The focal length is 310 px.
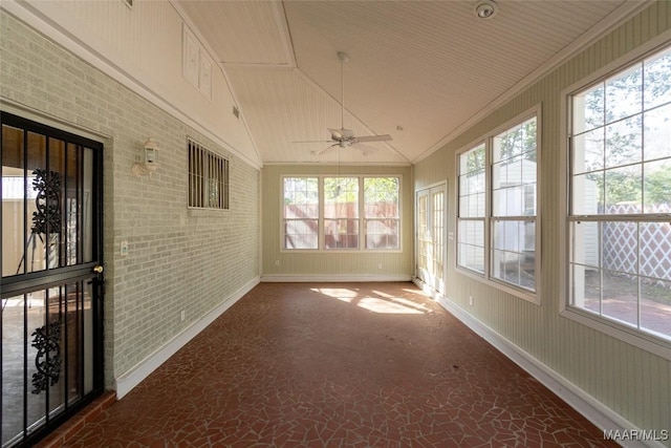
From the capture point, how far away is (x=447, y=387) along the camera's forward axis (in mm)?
2736

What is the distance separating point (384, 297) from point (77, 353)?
15.2 ft

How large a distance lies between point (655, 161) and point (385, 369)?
2.65 meters

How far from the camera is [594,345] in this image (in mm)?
2268

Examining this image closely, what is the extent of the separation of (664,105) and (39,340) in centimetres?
422

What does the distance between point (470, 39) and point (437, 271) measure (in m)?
3.94

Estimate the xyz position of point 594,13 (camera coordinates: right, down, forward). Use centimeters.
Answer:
(179, -146, 212)

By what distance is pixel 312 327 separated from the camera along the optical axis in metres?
4.25

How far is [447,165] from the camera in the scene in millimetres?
5133

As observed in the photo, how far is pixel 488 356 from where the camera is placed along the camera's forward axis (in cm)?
337

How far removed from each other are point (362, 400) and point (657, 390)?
6.25 feet

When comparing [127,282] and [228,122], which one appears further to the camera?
[228,122]

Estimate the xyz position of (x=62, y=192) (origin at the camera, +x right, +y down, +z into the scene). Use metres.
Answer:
(-1.94, -0.22, 2.18)

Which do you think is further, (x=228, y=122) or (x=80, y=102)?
(x=228, y=122)

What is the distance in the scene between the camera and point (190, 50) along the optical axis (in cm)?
369

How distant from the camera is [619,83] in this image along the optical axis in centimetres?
217

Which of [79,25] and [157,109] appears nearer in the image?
[79,25]

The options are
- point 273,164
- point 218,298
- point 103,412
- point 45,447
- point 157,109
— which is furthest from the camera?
point 273,164

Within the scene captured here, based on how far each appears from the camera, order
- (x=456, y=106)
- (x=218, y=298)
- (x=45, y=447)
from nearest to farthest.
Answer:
(x=45, y=447)
(x=456, y=106)
(x=218, y=298)

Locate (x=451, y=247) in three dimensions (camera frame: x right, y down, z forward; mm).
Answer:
(1890, 376, 5000)

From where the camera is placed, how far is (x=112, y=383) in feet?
8.32

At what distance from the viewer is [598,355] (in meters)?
2.24

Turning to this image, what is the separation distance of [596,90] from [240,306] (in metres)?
5.25
